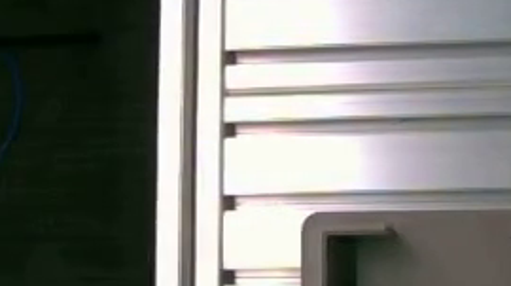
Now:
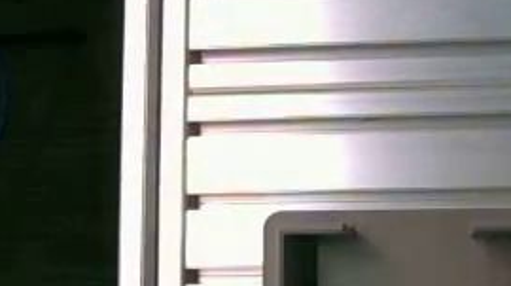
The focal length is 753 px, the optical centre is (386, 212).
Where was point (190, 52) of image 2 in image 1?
[225, 52]
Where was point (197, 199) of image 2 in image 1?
[234, 200]
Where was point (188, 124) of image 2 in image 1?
[224, 124]
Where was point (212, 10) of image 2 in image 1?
[248, 11]
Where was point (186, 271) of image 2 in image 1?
[223, 272]
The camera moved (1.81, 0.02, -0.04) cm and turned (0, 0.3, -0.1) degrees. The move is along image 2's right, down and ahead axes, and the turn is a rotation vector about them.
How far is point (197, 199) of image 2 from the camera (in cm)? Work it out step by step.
Match in image 1: (234, 200)
Lens distortion: small
With the camera's turn undone = (234, 200) rotated by (0, -0.3, 0.1) degrees = (230, 200)
Disparity in x = 230 - 197 = 33 px
Pixels from centre = 230 - 386 = -156 px
Depth = (focal length · move right - pixels from centre · move ahead) / disparity = (753 · 1.81 - (-156) · (-0.04)) / 33 = (1362.93 - 6.24) / 33 = 1356.69 / 33 = 41.1 cm
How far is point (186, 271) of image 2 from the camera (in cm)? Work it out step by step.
Match in image 1: (223, 272)
Lens distortion: small
With the camera's turn undone = (223, 272) rotated by (0, -0.3, 0.1) degrees = (219, 272)
Disparity in x = 219 - 186 = 33 px
Pixels from centre = 219 - 386 = -167 px
Depth = (focal length · move right - pixels from centre · move ahead) / disparity = (753 · 1.81 - (-167) · (-0.04)) / 33 = (1362.93 - 6.68) / 33 = 1356.25 / 33 = 41.1 cm
